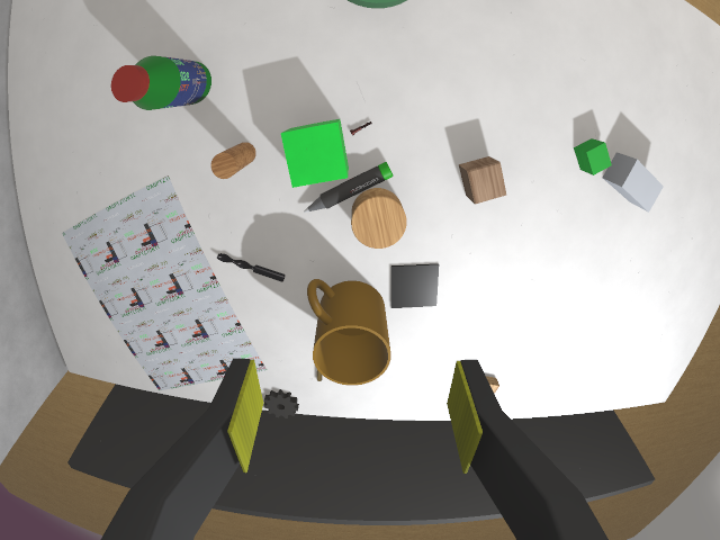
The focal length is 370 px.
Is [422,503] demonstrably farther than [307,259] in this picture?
Yes

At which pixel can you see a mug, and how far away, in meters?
(350, 347), 0.461 meters

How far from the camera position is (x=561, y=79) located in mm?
341

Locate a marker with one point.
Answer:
[351, 187]

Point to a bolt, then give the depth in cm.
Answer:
(360, 128), 36.7 cm

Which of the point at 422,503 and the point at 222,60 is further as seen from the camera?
the point at 422,503

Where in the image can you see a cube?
[483,179]

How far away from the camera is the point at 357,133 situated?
0.373 m

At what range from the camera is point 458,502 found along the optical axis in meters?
0.572

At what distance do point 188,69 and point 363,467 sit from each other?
0.676 m

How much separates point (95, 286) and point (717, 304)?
3.528ft

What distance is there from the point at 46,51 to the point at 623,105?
729 millimetres

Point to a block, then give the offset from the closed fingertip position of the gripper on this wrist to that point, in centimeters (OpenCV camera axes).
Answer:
(315,153), offset (-3.9, -15.0, 19.4)

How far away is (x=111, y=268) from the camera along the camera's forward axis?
0.438 m

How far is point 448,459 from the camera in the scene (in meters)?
0.662

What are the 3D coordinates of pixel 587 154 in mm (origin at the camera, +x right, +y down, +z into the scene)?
(254, -128, 351)

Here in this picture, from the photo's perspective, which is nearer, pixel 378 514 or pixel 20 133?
pixel 20 133

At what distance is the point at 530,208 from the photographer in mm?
411

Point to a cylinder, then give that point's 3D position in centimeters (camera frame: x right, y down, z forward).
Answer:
[378,218], at (1.9, -5.2, 37.8)

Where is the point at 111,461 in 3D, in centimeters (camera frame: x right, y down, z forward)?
(-47.1, 36.4, 53.8)

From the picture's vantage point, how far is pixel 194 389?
21.10 inches

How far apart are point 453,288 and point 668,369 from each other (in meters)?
0.539

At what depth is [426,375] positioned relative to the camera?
0.522 m
